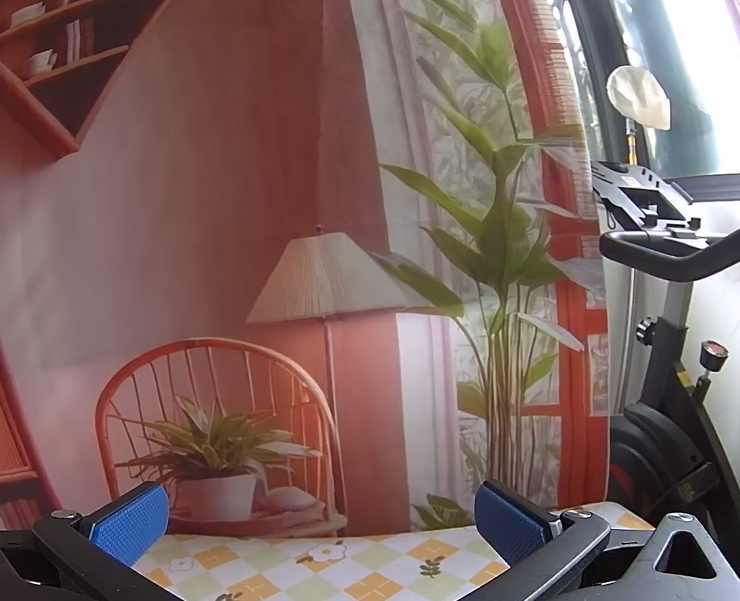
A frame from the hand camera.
please estimate depth for point 160,332
[millimeters] Answer in JSON.
Answer: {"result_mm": 676}
Checking: how far is point 29,34 from my camera right now? [millimeters] Answer in JSON.
Answer: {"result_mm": 577}
Tell me the distance from the camera to point 571,219. [millimeters] Answer in JSON.
Answer: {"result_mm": 766}
How far back from the lens is point 180,145? [millimeters] Answer in JSON.
Answer: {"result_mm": 655}
What distance separates point 537,278 from the camera? [millimeters] Answer in JSON.
Answer: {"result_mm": 767}
Tell me how far into the scene point 554,95 sits, measured from the camera. [millimeters] Answer in JSON.
Answer: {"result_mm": 752}
